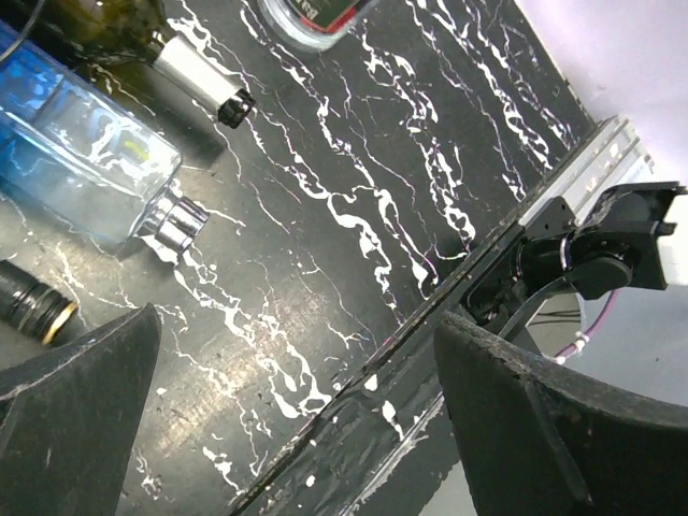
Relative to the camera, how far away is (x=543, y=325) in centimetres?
51.9

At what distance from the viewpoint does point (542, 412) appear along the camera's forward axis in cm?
8.4

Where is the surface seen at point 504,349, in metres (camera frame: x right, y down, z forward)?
(0.036, 0.021, 0.108)

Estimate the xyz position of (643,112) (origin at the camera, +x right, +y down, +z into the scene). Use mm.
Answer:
(381, -186, 629)

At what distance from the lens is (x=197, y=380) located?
0.33 m

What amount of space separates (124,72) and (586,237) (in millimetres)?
402

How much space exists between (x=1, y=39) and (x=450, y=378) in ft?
0.97

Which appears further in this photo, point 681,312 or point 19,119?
point 681,312

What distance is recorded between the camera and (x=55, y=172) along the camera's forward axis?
24.7 centimetres

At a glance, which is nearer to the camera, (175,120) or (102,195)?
(102,195)

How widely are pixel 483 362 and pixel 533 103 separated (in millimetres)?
544

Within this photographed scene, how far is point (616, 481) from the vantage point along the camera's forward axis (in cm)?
6.5

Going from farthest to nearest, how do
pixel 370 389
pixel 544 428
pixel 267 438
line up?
pixel 370 389 > pixel 267 438 > pixel 544 428

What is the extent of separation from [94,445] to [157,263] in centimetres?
25.1

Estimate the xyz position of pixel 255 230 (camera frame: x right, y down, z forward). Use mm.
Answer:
(-73, -22, 376)

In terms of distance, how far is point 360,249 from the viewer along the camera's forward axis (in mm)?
422

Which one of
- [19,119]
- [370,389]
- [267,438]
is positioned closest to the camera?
[19,119]

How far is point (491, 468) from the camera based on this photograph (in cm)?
10.6

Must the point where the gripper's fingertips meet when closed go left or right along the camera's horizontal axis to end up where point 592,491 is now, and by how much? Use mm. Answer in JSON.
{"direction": "right", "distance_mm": 53}

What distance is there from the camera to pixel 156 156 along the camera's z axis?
0.908ft

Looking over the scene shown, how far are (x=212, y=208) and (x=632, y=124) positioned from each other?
0.58 metres

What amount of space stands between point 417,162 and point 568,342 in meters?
0.26

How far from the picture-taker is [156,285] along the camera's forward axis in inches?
13.01

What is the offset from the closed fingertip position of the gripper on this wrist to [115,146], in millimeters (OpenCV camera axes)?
(-118, -85, 114)

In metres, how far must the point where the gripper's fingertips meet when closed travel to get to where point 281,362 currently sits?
0.23

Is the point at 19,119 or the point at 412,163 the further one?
the point at 412,163

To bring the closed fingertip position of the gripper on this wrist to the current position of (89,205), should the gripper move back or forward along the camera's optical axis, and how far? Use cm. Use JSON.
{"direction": "forward", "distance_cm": 11.5}
